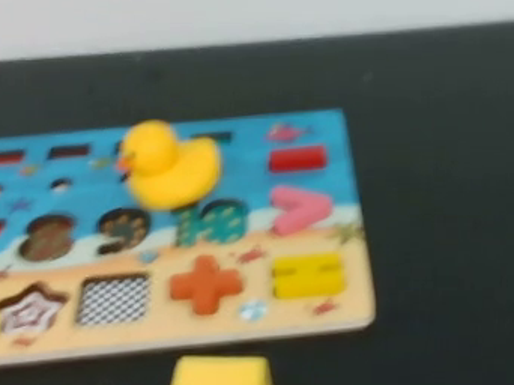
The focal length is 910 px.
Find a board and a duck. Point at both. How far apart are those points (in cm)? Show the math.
Board: pixel (65, 271), depth ≈ 40.3 cm
Duck: pixel (173, 173), depth ≈ 41.2 cm
Offset in the image plane ≈ 6.4 cm
Depth offset = 41.2 − 40.3 = 0.9 cm
Total distance = √(offset in the image plane² + depth offset²) = √(6.4² + 0.9²) = 6.5 cm
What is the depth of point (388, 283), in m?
0.387
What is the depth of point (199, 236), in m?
0.411
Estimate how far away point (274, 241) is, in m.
0.407
